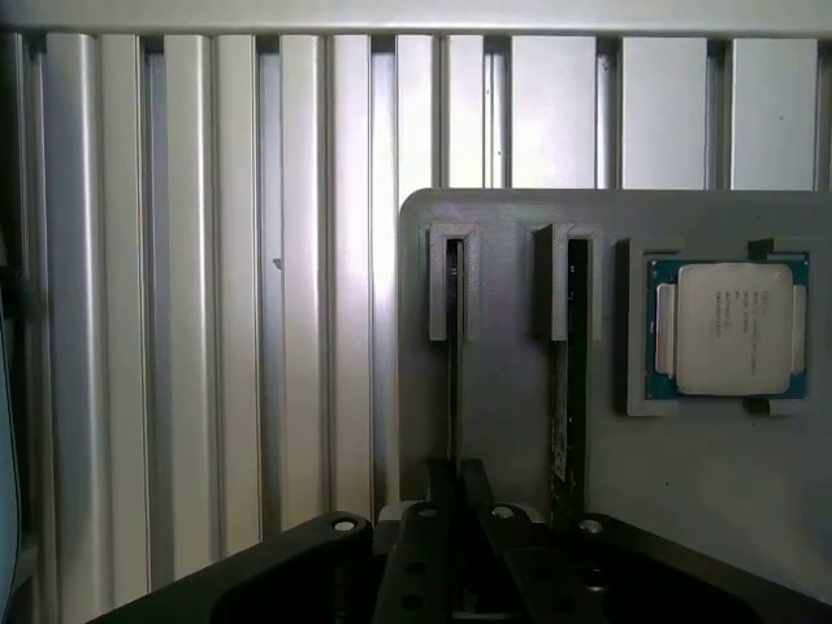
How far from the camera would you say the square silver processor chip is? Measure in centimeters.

16.1 centimeters.

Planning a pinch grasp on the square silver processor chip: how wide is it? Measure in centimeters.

3.8 centimeters.

